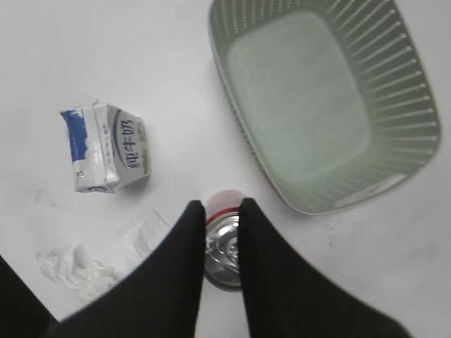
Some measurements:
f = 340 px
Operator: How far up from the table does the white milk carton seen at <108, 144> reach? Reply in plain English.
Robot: It stands 10.8 cm high.
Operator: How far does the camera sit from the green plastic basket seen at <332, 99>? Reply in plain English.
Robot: 37.1 cm from the camera.
